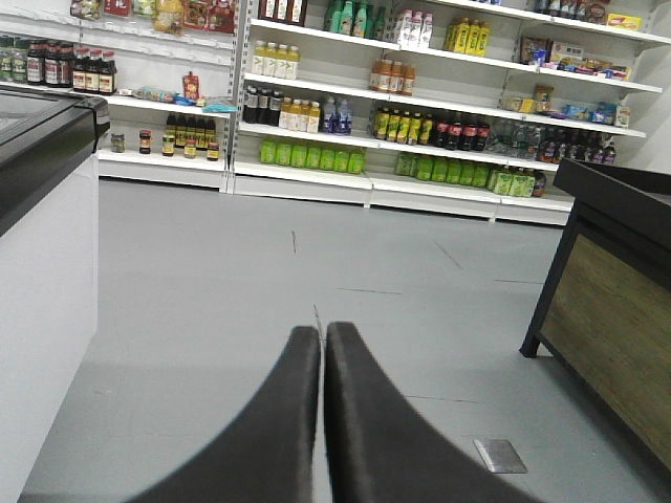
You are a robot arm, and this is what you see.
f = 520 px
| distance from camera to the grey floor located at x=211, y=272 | 2.19 m. |
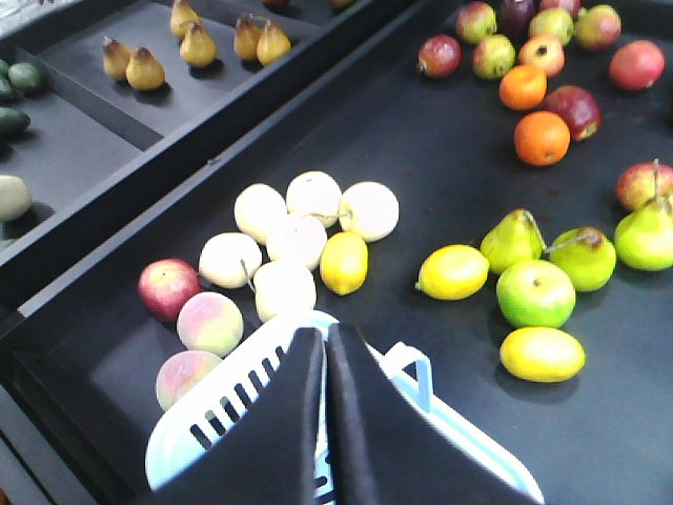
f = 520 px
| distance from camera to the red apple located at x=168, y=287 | 0.65 m. |
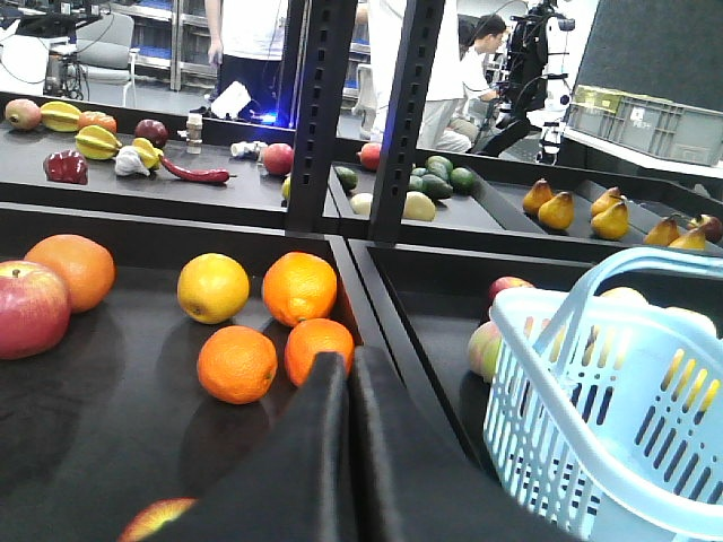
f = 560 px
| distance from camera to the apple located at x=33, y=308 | 0.53 m. |
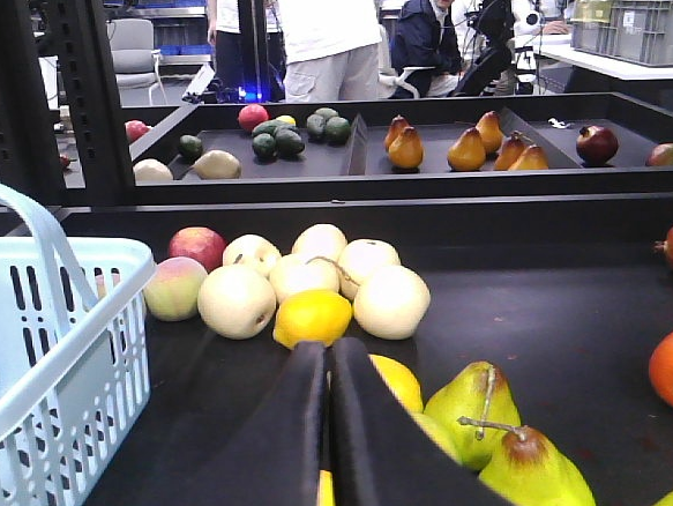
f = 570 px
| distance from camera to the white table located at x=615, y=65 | 2.17 m. |
